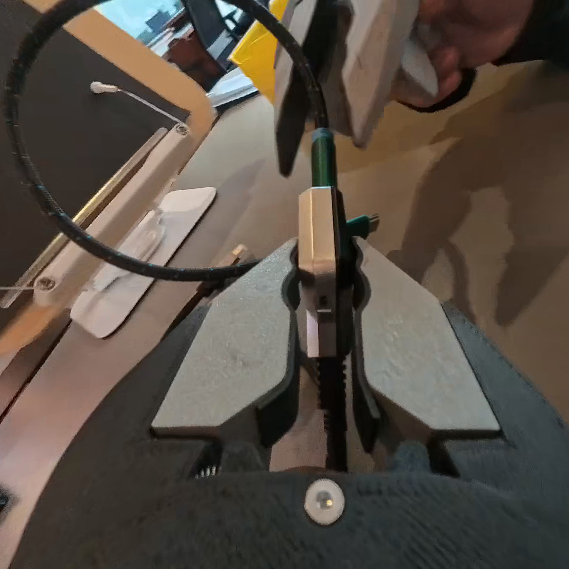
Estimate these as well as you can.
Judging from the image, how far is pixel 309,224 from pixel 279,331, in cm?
Close to 4.6 centimeters.

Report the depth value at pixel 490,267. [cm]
16.8 centimeters, roughly.

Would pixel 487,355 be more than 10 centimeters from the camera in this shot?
No.

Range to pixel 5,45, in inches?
Estimated at 13.4 inches.

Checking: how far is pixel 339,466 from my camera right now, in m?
Depth: 0.130 meters.

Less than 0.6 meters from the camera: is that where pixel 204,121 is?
Yes.

